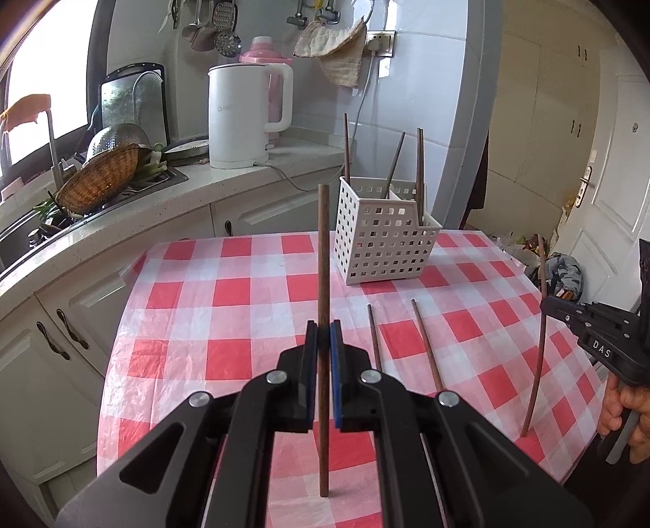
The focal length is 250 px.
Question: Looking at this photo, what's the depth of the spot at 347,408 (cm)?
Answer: 7 cm

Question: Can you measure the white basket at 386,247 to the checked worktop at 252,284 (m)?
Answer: 0.21 m

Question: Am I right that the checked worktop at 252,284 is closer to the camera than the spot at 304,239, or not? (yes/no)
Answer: Yes

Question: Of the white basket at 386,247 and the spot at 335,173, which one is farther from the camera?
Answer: The spot at 335,173

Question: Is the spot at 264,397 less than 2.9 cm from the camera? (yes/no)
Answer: No

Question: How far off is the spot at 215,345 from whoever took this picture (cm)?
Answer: 28 cm

